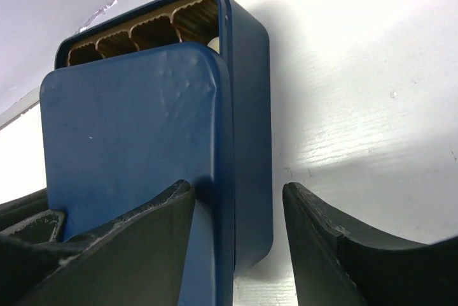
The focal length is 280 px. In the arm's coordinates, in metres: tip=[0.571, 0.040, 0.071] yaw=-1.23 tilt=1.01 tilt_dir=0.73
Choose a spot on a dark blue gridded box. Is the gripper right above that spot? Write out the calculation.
Dark blue gridded box: pixel (156, 113)
Where the gripper would land: (241, 186)
Offset right in the image ≈ -0.052 m
Offset up in the image ≈ 0.043 m
Image right, in the arm's axes = (cos(yaw), sin(yaw)) = (cos(-1.23), sin(-1.23)) = (0.334, -0.942)
Image up, in the arm's axes = (-sin(yaw), cos(yaw)) = (0.942, 0.334)
Move = offset right × image right + offset up × image up = -0.052 × (0.334, -0.942) + 0.043 × (0.942, 0.334) = (0.023, 0.063) m
Goal = tip + move = (0.571, 0.040) + (0.023, 0.063) = (0.594, 0.103) m
Distance to move = √(0.023² + 0.063²) = 0.067 m
Lined up (within 0.02 m)? 0.067 ≥ 0.02, so no
